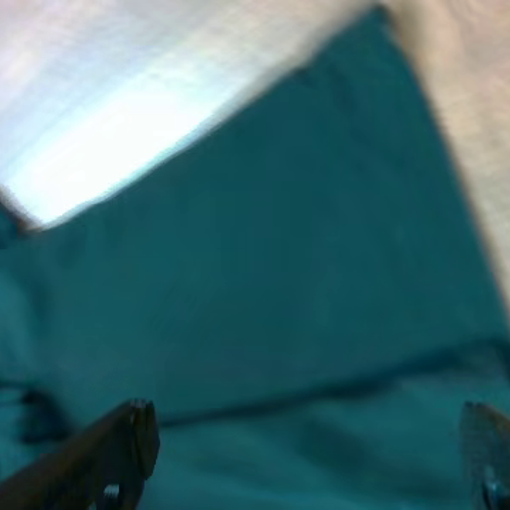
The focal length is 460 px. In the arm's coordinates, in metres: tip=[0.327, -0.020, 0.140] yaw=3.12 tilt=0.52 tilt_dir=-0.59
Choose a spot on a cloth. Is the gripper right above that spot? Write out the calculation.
Cloth: at (262, 295)
Where the gripper would land: (442, 280)
Offset right in the picture ≈ -0.110 m
Offset up in the picture ≈ -0.021 m
Picture right, in the arm's axes = (cos(yaw), sin(yaw)) = (cos(3.12), sin(3.12)) = (-1.000, 0.022)
Picture up, in the arm's axes = (-sin(yaw), cos(yaw)) = (-0.022, -1.000)
Move = offset right · picture right + offset up · picture up = -0.110 · (-1.000, 0.022) + (-0.021) · (-0.022, -1.000) = (0.110, 0.019) m
New position = tip + move = (0.327, -0.020) + (0.110, 0.019) = (0.437, -0.001) m
Length of the move = √(0.110² + 0.019²) = 0.112 m
Lined up (within 0.02 m)? 0.112 ≥ 0.02, so no
